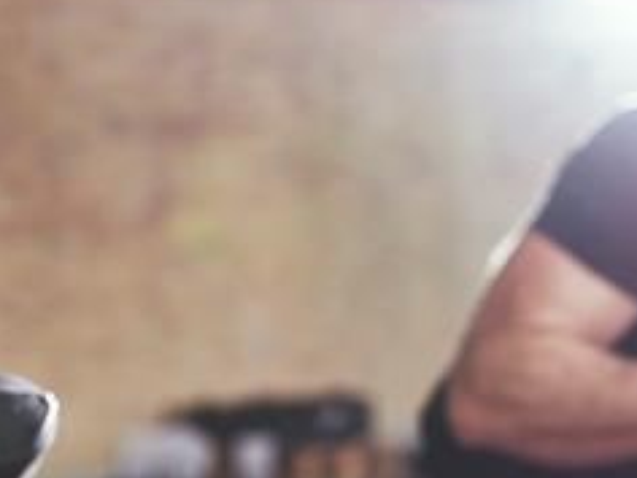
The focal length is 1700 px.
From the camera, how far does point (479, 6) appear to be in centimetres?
945

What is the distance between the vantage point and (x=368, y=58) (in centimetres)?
890

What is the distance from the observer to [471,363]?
6.53 feet

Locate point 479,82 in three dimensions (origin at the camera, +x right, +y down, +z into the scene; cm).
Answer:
(85, -84, 950)

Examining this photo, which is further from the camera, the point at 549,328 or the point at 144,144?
the point at 144,144

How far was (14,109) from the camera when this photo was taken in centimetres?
724

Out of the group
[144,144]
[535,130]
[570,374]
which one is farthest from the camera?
[535,130]

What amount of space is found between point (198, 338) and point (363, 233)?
1279 millimetres

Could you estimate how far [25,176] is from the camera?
727 centimetres

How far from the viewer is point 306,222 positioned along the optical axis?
340 inches

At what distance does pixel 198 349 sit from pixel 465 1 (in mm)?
2574

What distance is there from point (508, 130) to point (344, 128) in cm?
128

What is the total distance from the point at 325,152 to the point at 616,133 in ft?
21.9

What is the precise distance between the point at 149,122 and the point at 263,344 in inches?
50.3

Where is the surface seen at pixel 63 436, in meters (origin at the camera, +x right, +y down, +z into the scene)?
(-1.12, 0.87, 7.41)

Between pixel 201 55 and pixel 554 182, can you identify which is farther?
pixel 201 55

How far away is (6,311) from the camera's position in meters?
7.16

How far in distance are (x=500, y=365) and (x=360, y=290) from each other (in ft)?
22.9

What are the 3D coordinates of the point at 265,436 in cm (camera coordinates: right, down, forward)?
(-22, 84, 727)

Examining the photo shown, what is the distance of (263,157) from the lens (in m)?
8.40

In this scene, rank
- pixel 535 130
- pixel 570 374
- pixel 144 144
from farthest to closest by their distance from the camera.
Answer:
pixel 535 130 > pixel 144 144 > pixel 570 374

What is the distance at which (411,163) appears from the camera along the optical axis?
9170mm

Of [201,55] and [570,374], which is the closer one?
[570,374]
